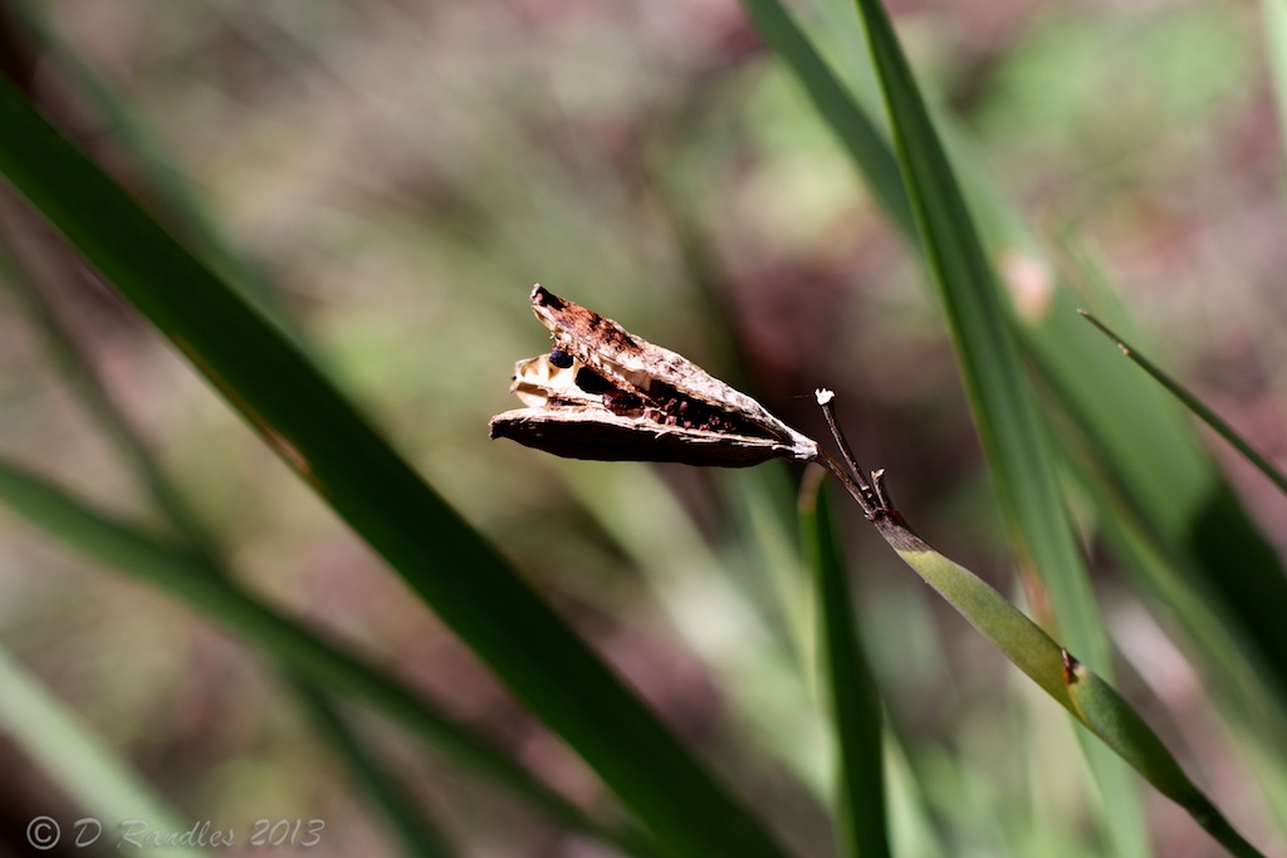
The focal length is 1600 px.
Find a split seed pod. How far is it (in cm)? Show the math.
Pixel: (635, 400)
Edges: (517, 367), (817, 454)
Size in the image = sqrt((817 - 517)**2 + (454 - 367)**2) = 312 px
True size ~ 4.2 cm
Distance = focal length * true size / size in the image = 1600 * 4.2 / 312 = 21.5 cm
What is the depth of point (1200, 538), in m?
0.26
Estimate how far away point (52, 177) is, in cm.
20.2
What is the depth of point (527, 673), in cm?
22.1
